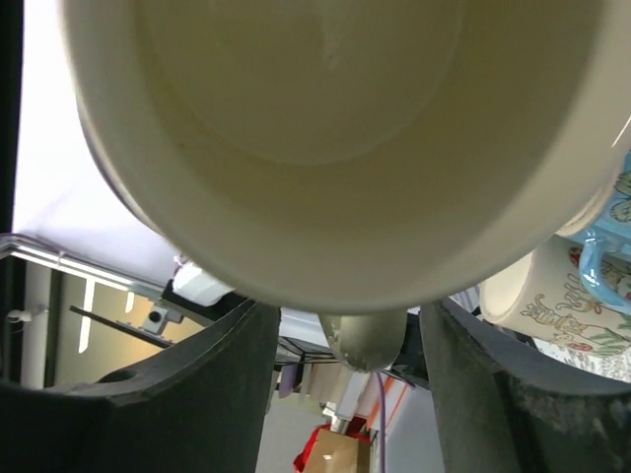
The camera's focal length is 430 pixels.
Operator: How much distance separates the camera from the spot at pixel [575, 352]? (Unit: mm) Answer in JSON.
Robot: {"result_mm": 411}
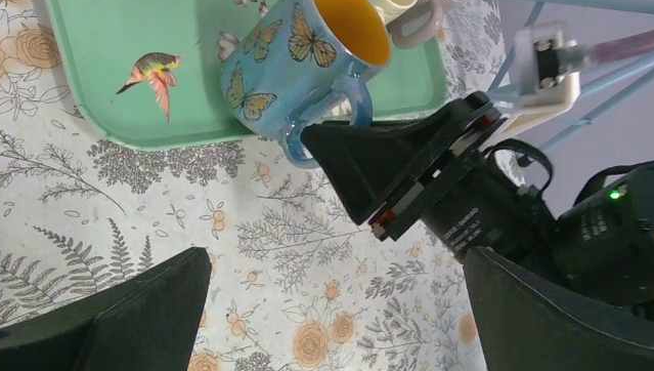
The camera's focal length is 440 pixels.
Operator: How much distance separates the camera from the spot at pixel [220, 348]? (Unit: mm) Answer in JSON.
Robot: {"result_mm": 343}
